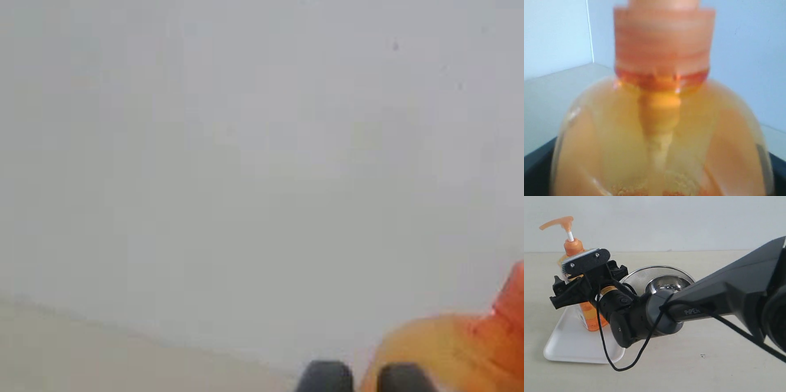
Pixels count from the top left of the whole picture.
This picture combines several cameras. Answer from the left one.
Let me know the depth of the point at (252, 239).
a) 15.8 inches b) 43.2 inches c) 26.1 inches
c
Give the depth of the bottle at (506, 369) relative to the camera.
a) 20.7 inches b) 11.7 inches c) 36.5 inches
b
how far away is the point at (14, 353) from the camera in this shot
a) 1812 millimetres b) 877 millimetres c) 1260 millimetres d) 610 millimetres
d
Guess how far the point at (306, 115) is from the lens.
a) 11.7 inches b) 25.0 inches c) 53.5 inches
b
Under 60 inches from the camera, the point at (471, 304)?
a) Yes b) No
a
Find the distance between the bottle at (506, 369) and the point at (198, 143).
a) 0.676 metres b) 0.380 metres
b
